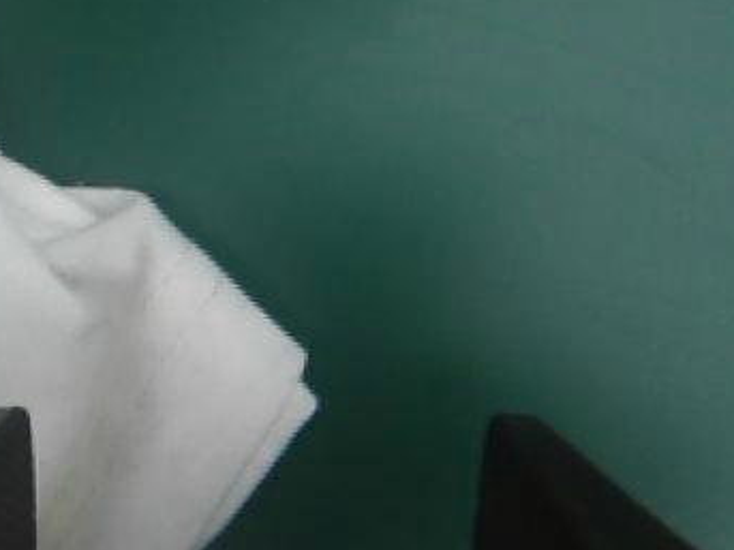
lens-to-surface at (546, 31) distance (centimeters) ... 16
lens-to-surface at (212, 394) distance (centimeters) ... 16
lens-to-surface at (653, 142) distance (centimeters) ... 16
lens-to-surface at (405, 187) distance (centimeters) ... 16
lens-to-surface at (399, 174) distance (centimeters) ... 16
